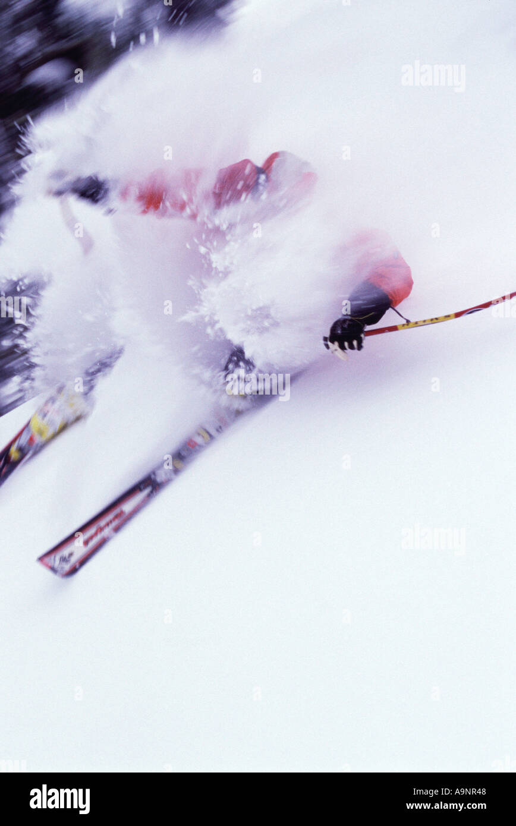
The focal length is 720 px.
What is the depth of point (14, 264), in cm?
241.5
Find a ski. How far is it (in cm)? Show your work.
Position in the image: (131, 501)
Opposite edges: (50, 570), (235, 411)
Apparent size = sqrt((235 - 50)**2 + (570 - 411)**2) = 244 px
Actual size ~ 82.4 cm
Depth = focal length * actual size / apparent size = 720 * 82.4 / 244 = 243.1 cm
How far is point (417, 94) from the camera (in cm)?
235.1
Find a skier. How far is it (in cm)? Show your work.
Position in the image: (281, 196)
Opposite edges: (80, 178), (403, 300)
Apparent size = sqrt((403 - 80)**2 + (300 - 178)**2) = 345 px
Actual size ~ 113.5 cm
Depth = focal length * actual size / apparent size = 720 * 113.5 / 345 = 236.9 cm
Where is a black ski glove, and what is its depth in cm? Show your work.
Position in the image: (356, 319)
Opposite edges: (332, 353), (378, 287)
Apparent size = sqrt((378 - 332)**2 + (353 - 287)**2) = 80 px
Actual size ~ 26.4 cm
Depth = focal length * actual size / apparent size = 720 * 26.4 / 80 = 237.6 cm
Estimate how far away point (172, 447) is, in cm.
244.8
